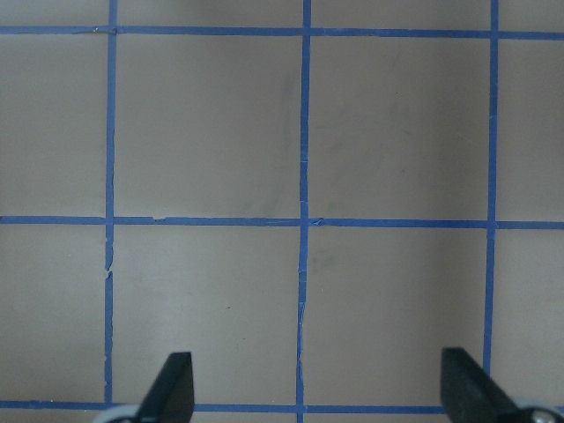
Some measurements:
Camera-to-point (274, 256) range, in m?

0.515

Camera-to-point (341, 298) range, in m?

0.517

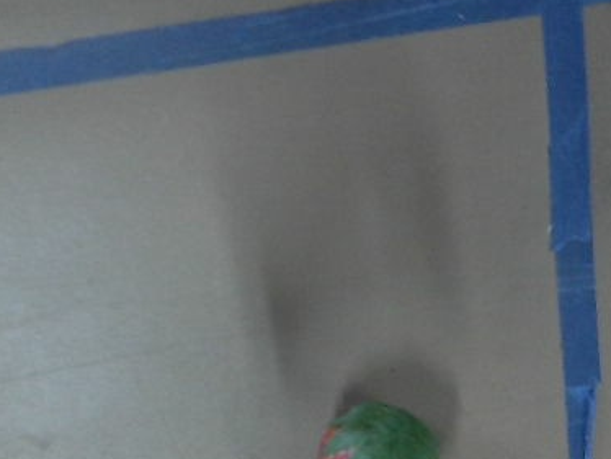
Camera-to-point (195, 44) range, in m?

0.179

Camera-to-point (332, 432) range, in m?

0.183

